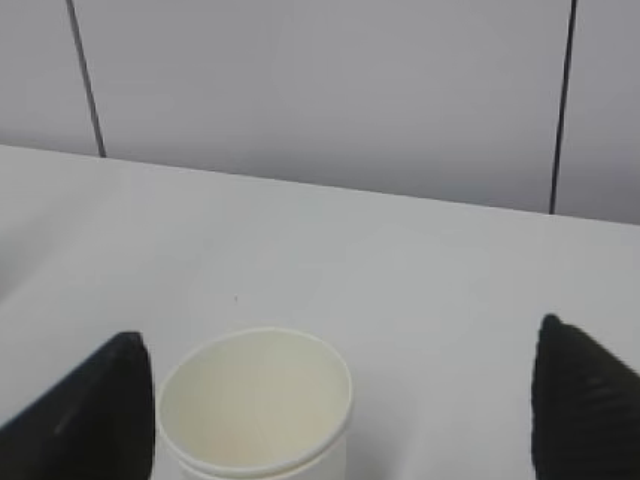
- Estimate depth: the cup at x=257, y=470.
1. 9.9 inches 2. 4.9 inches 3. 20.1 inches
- 1.
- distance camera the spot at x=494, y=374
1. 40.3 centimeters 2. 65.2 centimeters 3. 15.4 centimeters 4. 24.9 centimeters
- 1.
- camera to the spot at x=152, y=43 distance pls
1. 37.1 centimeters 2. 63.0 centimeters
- 2.
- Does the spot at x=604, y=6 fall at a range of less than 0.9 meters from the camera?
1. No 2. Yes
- 2.
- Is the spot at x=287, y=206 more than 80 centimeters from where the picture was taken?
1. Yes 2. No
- 2.
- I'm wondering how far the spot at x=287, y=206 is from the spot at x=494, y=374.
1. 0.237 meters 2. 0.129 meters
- 1.
